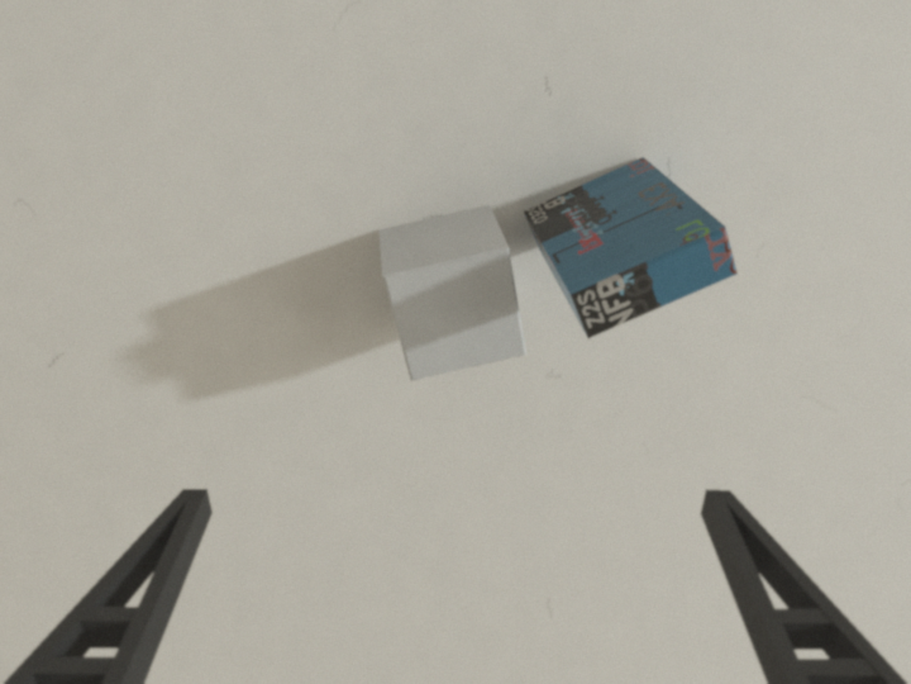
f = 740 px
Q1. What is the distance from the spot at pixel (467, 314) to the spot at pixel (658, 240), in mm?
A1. 47

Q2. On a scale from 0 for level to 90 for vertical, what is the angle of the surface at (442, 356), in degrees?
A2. 0

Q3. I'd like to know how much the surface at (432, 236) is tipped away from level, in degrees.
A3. 90

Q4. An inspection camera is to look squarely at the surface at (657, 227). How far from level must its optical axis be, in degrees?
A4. 0

